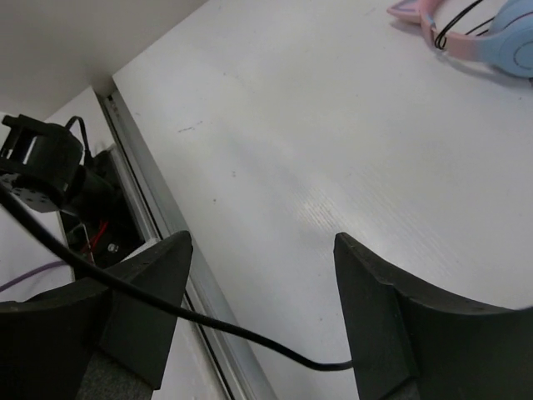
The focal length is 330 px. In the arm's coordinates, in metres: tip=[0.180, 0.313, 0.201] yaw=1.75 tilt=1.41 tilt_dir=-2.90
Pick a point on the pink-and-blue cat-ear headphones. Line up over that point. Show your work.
Pink-and-blue cat-ear headphones: at (505, 47)
Spot straight below the gripper: (339, 312)
Error right in the picture ≈ 0.189 m
Error up in the picture ≈ 0.218 m
Picture right, in the arm's axes = (cos(yaw), sin(yaw)) = (cos(1.75), sin(1.75)) = (-0.178, 0.984)
Picture up, in the arm's axes = (-sin(yaw), cos(yaw)) = (-0.984, -0.178)
Move = error right × picture right + error up × picture up = 0.189 × (-0.178, 0.984) + 0.218 × (-0.984, -0.178) = (-0.248, 0.147) m
Goal = tip + move = (0.180, 0.313) + (-0.248, 0.147) = (-0.068, 0.460) m
Length of the move = √((-0.248)² + 0.147²) = 0.288 m
Lined up already (within 0.02 m)? 0.288 ≥ 0.02, so no
